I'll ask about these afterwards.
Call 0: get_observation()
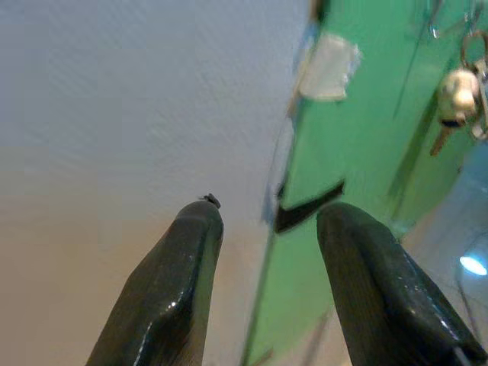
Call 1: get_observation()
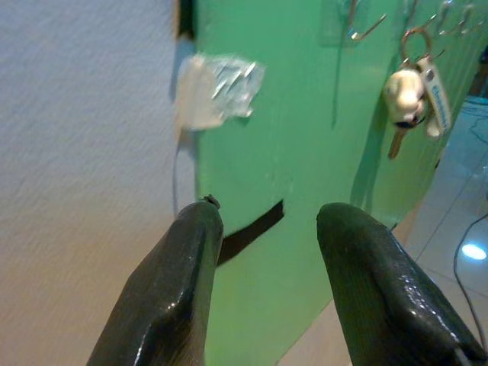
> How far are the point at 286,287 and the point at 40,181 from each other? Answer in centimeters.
19.6 centimeters
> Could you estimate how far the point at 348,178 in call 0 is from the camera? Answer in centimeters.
21.7 centimeters
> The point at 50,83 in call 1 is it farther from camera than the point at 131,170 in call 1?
No
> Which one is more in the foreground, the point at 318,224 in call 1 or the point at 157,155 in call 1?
The point at 318,224 in call 1
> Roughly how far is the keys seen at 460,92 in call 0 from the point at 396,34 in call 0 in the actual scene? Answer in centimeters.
11.4 centimeters
